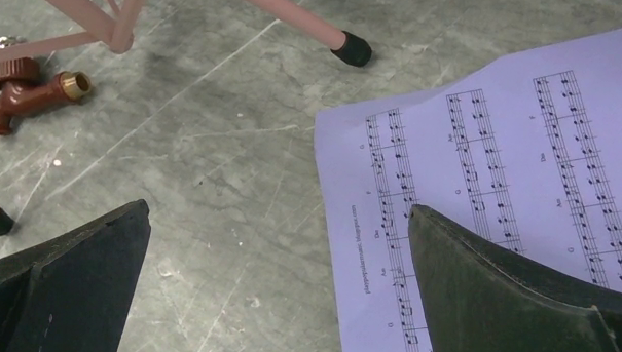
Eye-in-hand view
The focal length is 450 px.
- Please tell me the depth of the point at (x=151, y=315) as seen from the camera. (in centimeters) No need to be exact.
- I'd say 32 cm.
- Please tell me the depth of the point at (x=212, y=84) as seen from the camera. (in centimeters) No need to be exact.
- I'd say 35 cm.
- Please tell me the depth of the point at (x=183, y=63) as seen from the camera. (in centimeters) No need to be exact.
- I'd say 36 cm.
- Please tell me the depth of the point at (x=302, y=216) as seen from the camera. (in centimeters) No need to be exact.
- I'd say 30 cm.
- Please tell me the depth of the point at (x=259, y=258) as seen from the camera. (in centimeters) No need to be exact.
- I'd say 30 cm.
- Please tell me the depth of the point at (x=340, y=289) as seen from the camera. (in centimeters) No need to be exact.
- I'd say 28 cm.
